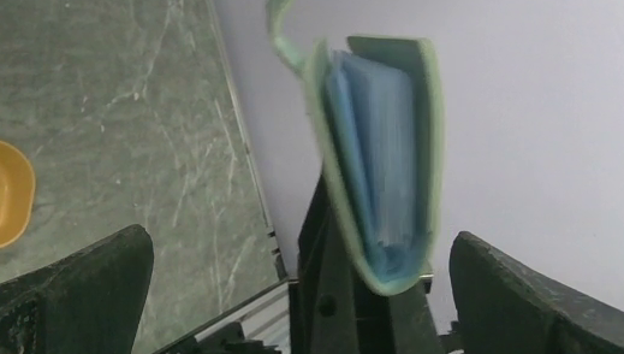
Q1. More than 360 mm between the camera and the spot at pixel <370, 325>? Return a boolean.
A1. False

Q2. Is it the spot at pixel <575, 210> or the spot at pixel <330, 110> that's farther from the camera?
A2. spot at pixel <575, 210>

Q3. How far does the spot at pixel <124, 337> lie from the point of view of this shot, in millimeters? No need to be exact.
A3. 127

